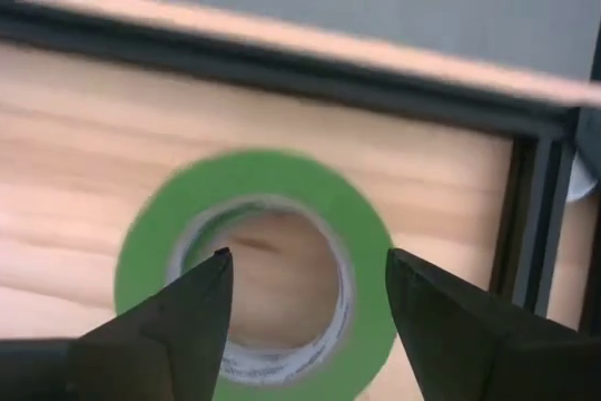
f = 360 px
[request] Would the left-right distance between the tape at x=238, y=184 and the black frame rail at x=552, y=129 start shrinking if the tape at x=238, y=184 rolled toward the right of the picture?
[reply] yes
[request] After a quarter turn counterclockwise, is the black frame rail at x=552, y=129 above or below the tape at x=238, y=184?
[reply] above
